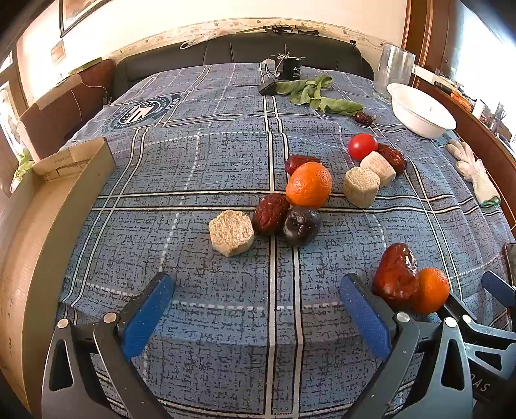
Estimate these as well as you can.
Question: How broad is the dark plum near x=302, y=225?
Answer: ~2 centimetres

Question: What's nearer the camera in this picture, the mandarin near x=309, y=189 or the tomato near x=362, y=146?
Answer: the mandarin

